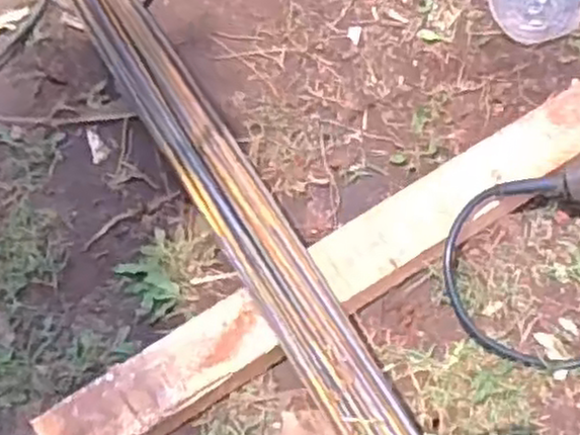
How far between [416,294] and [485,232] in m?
0.08

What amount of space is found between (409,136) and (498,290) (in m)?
0.16

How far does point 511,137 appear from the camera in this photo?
0.60 meters

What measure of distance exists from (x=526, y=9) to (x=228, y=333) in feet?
1.34

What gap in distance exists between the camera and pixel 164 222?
0.66 meters

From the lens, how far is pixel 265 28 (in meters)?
0.73

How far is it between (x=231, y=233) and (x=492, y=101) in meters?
0.26

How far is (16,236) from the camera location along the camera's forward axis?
2.225ft

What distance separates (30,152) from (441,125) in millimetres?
366

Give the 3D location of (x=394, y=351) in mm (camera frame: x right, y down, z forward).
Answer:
(86, 107, 586)

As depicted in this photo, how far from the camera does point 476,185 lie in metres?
0.59

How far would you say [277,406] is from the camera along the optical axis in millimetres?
588

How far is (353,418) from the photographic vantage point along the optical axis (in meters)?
0.51

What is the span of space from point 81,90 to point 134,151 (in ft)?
0.29

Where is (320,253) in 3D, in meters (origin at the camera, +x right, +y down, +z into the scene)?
(0.028, 0.029, 0.597)

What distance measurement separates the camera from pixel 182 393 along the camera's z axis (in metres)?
0.57

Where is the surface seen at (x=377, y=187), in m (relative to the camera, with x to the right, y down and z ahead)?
(0.080, -0.026, 0.647)

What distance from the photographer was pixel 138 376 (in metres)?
0.58
